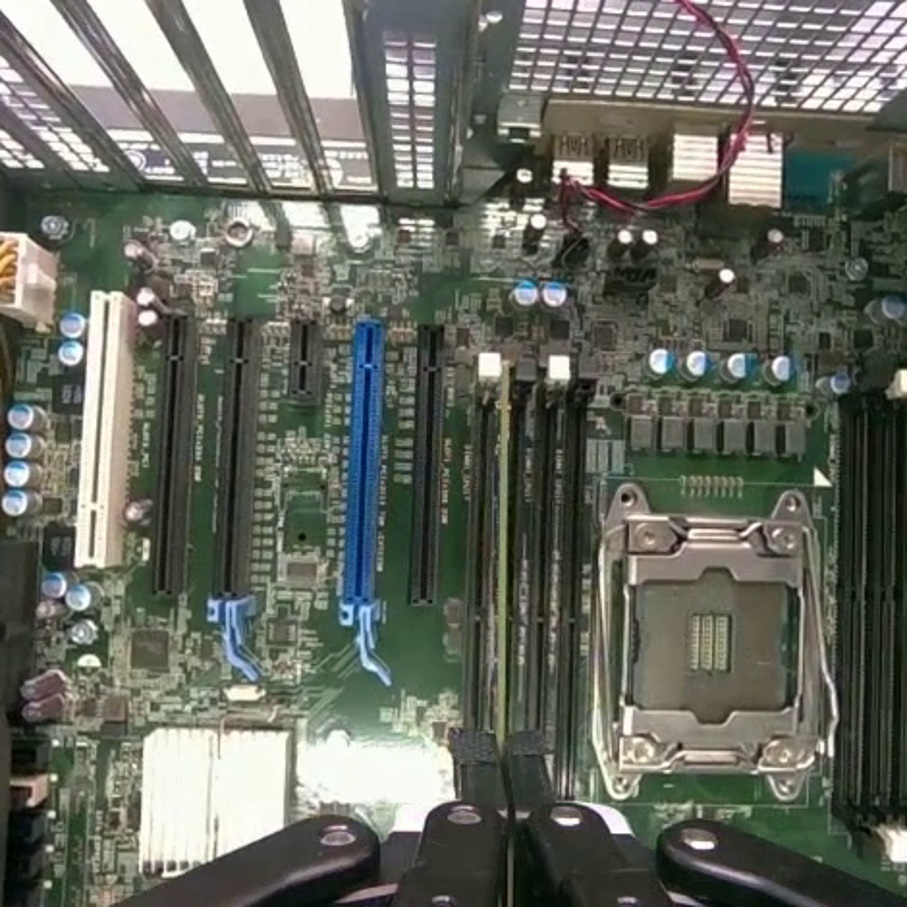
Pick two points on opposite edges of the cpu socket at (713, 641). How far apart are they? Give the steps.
True span ≈ 8.4 cm
Endpoints: (712, 772), (715, 515)
Span in pixels = sqrt((715 - 712)^2 + (772 - 515)^2) = 257 px
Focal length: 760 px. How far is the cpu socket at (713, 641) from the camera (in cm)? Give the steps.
Distance from the camera = focal length * true span / span in pixels = 760 * 8.4 / 257 = 24.8 cm
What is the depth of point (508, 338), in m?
0.257
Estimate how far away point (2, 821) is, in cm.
21.6
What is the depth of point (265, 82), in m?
0.188
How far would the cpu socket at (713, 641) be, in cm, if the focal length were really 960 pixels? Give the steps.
Distance from the camera = focal length * true span / span in pixels = 960 * 8.4 / 257 = 31.4 cm
